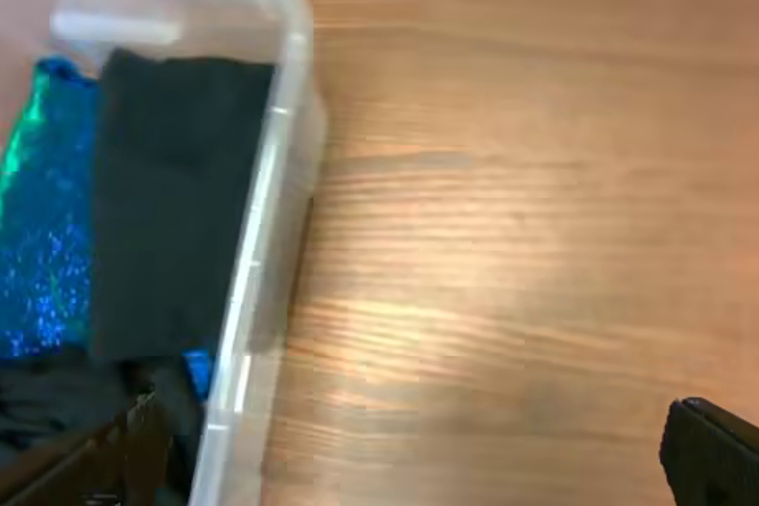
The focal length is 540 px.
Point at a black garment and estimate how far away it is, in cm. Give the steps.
Position in the image: (182, 106)
Edges: (161, 354), (187, 60)
Apparent span = sqrt((187 - 161)^2 + (354 - 60)^2) = 295 px
Actual span: about 19.5 cm
Depth = focal length * actual span / apparent span = 540 * 19.5 / 295 = 35.7 cm
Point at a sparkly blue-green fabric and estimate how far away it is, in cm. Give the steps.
Position in the image: (20, 310)
Edges: (15, 357), (35, 66)
Apparent span = sqrt((35 - 15)^2 + (357 - 66)^2) = 292 px
Actual span: about 21.6 cm
Depth = focal length * actual span / apparent span = 540 * 21.6 / 292 = 39.9 cm
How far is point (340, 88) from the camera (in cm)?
43.1
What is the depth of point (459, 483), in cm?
37.1
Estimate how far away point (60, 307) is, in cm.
37.3
